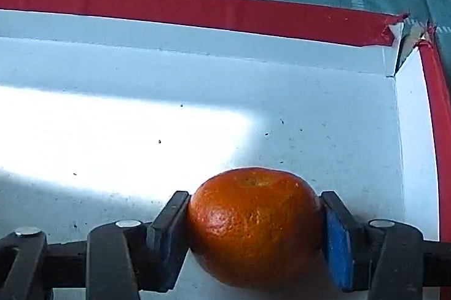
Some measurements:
Question: How wide does the hand have to open to take the orange fruit near [254, 221]? Reply in plain English.
Answer: I'd put it at 3.7 cm.

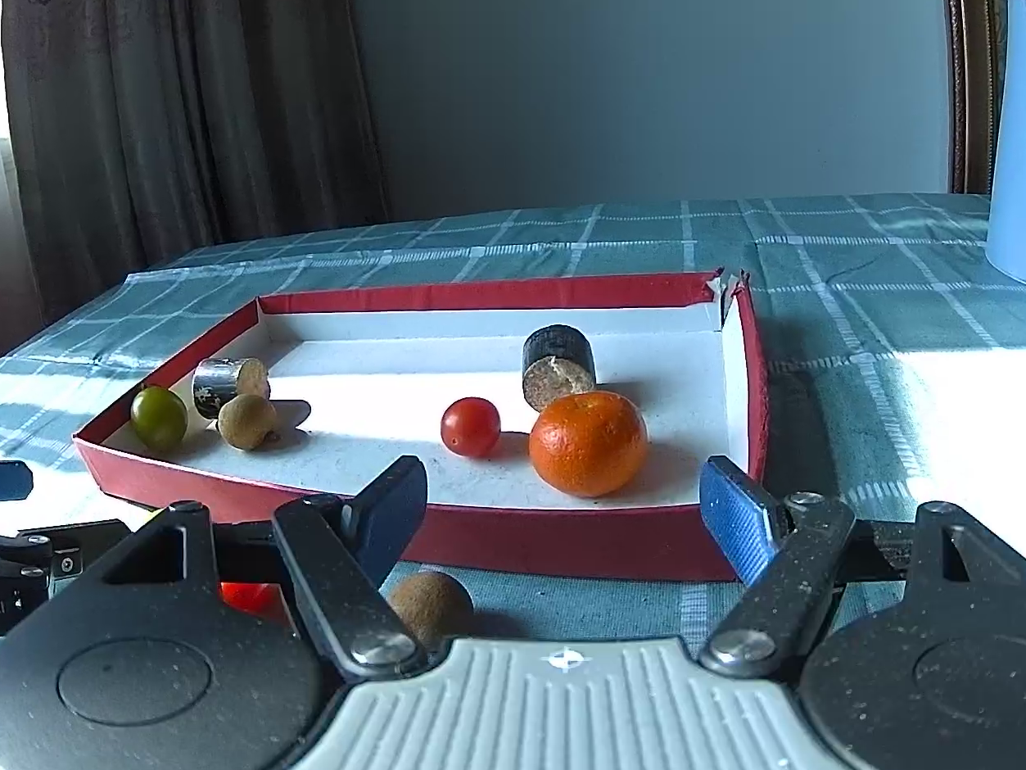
Question: How wide does the hand have to open to take the red cherry tomato near [468, 427]? Reply in plain English.
Answer: I'd put it at 2.6 cm.

